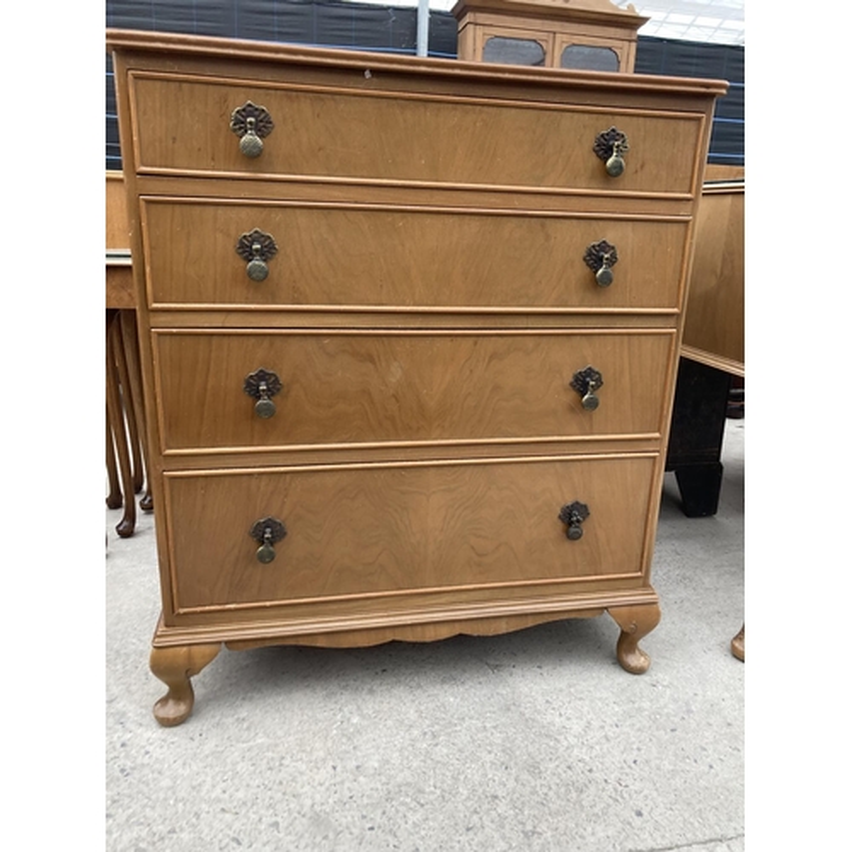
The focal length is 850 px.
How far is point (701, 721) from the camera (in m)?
1.30
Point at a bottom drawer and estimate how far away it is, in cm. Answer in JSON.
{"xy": [404, 527], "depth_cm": 126.7}
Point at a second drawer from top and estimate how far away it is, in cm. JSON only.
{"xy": [404, 259], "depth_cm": 115.8}
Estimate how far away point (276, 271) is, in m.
1.12
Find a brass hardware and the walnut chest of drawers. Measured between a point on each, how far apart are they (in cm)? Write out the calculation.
Brass hardware: pixel (251, 128), depth ~ 106.4 cm
Walnut chest of drawers: pixel (399, 338), depth ~ 118.8 cm
Difference across the image ~ 30.8 cm
Depth difference = 118.8 - 106.4 = 12.4 cm
Distance = sqrt(difference across the image**2 + depth difference**2) = sqrt(30.8**2 + 12.4**2) = 33.2 cm
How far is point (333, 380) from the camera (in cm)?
118.2
